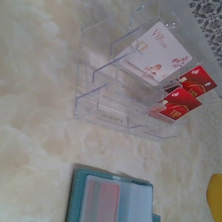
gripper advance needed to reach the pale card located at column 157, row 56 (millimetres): 159
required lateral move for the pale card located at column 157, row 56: right
